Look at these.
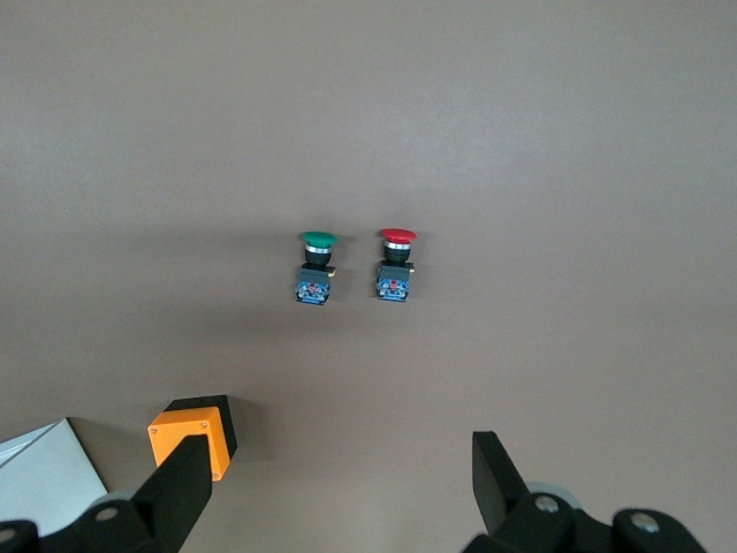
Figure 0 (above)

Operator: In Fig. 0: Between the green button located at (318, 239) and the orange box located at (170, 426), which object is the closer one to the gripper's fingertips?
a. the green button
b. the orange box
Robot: a
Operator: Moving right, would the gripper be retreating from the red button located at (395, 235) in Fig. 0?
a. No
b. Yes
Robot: a
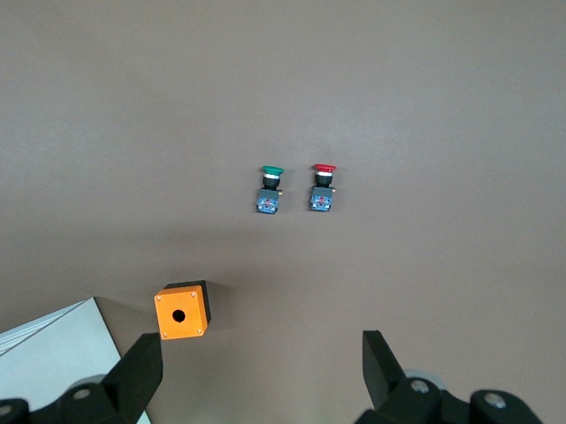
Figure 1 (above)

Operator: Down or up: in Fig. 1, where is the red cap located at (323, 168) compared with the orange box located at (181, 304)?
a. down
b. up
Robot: b
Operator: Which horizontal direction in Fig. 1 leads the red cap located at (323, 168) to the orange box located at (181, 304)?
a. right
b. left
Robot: b
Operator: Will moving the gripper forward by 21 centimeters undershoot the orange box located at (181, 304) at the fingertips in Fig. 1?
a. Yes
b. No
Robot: a
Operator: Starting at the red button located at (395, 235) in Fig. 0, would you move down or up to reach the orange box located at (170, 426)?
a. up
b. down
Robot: b
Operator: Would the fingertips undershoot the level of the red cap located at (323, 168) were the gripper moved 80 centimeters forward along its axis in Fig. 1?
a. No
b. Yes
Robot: a
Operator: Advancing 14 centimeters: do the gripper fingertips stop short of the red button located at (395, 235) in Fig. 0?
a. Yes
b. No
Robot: a
